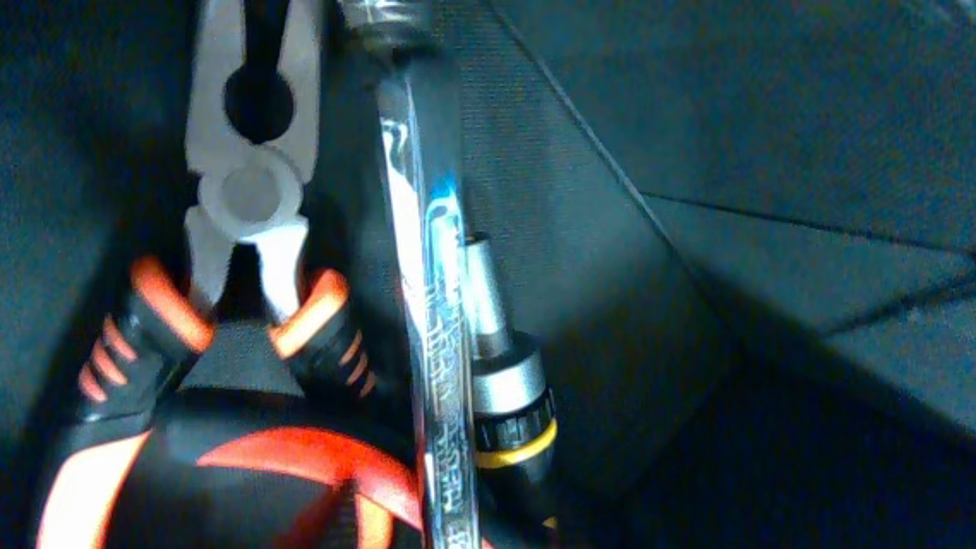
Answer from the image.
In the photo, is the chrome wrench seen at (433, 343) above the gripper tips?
Yes

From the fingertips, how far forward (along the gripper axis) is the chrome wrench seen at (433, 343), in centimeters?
0.7 cm

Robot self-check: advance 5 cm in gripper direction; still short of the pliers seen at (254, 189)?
No

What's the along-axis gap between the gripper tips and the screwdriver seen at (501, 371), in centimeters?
2.8 cm

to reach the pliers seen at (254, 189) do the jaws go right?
No

